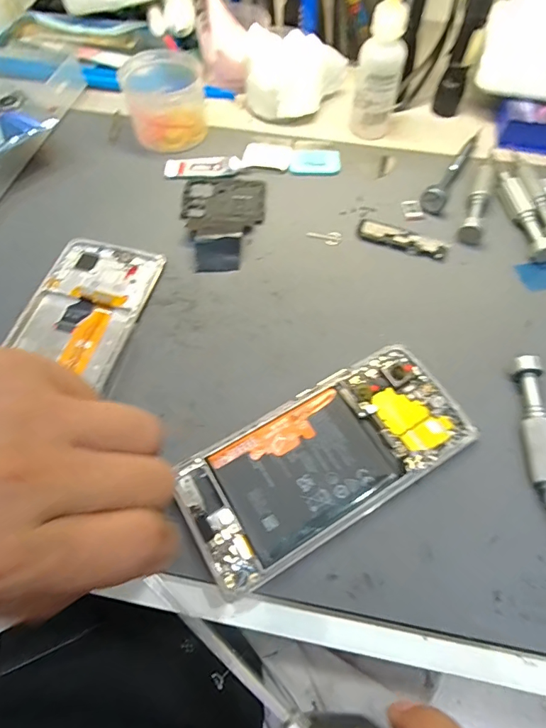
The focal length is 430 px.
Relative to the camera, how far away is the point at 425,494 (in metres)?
0.223

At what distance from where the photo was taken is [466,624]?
7.86 inches

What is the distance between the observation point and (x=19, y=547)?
0.112 m

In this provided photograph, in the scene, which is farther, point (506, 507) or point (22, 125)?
point (22, 125)

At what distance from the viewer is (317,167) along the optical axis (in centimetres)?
34.8

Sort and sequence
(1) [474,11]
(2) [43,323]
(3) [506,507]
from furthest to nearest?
(1) [474,11] → (2) [43,323] → (3) [506,507]

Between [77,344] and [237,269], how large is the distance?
0.116 metres

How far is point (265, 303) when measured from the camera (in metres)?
0.285

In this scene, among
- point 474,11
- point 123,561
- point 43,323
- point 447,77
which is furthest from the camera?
point 447,77

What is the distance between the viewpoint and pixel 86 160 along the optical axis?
0.362 metres

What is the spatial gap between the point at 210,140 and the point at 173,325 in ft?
0.626

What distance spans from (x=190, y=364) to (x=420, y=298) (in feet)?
0.513

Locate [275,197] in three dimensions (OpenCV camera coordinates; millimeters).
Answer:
(2, -128, 330)

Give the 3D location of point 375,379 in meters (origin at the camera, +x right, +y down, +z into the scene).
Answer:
(0.060, 0.009, 0.250)

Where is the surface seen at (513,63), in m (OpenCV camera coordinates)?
(0.212, -0.265, 0.377)

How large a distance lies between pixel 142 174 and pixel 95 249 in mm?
91

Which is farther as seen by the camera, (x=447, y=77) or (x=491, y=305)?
(x=447, y=77)

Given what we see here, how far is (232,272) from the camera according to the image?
0.297m

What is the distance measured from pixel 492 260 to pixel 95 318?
276 millimetres

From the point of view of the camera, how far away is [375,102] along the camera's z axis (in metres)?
0.346

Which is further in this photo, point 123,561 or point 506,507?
point 506,507

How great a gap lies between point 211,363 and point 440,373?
139mm

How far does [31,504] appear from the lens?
115 millimetres
